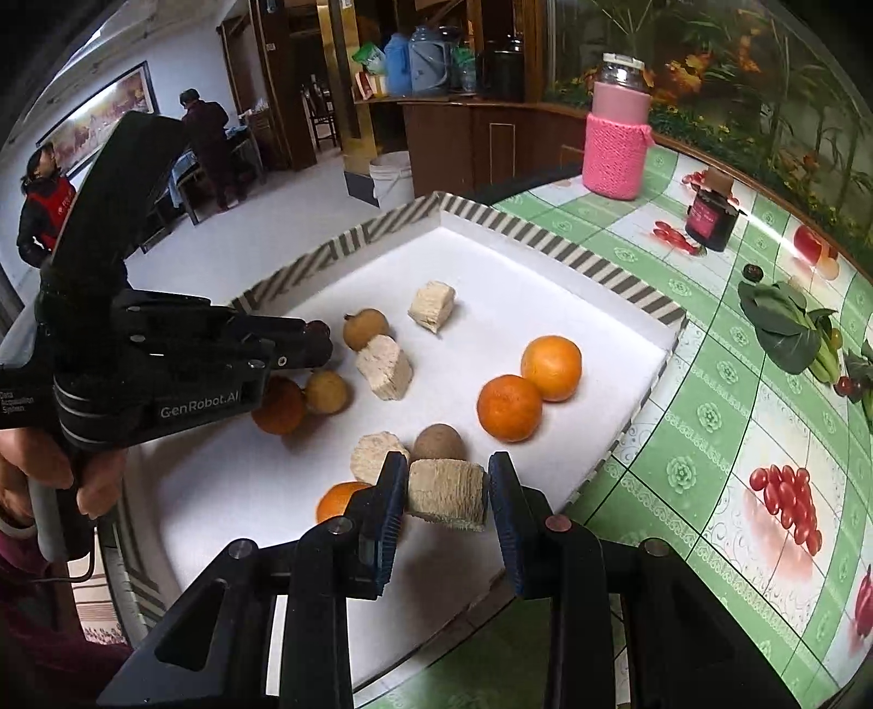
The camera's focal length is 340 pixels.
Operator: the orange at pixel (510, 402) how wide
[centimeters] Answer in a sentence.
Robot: A gripper closing on the orange at pixel (510, 402) needs an opening of about 3.0 cm.
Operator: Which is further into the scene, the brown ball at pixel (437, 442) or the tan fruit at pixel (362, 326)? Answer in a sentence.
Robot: Comparing the brown ball at pixel (437, 442) with the tan fruit at pixel (362, 326), the object at greater depth is the tan fruit.
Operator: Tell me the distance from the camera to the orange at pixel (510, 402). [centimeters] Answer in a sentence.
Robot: From the viewpoint of this photo, the orange at pixel (510, 402) is 14.5 cm away.
